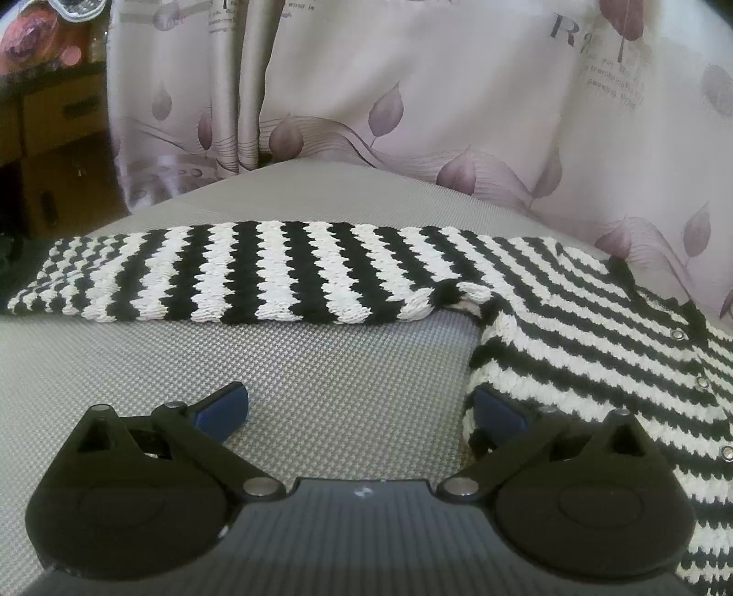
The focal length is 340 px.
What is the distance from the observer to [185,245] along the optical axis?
25.0 cm

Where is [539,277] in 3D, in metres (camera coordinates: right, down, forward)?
(0.157, -0.027, 0.280)

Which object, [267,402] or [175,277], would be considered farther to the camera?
[175,277]

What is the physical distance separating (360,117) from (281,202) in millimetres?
235

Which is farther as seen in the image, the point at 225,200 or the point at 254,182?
the point at 254,182

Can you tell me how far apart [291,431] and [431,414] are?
68mm

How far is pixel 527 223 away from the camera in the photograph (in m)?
0.404

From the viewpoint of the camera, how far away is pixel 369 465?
0.137 m

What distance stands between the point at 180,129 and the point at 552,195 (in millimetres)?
707

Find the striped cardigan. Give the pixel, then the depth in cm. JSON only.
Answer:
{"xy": [595, 330], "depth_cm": 22.8}

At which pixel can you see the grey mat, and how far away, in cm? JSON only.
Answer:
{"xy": [298, 367], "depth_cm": 17.7}

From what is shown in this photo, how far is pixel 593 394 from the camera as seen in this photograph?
0.174 metres

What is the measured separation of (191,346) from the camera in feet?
0.583

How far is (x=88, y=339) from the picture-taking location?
16.7 centimetres

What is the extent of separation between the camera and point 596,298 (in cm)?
27.0

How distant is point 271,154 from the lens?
20.27 inches

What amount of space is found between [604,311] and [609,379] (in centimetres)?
9.6

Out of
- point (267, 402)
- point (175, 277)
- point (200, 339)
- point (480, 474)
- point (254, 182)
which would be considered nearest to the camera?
point (480, 474)

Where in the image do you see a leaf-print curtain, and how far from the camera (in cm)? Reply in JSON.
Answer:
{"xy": [412, 92], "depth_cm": 42.0}

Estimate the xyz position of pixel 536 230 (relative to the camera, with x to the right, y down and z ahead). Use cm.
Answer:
(22.0, -9.9, 39.4)
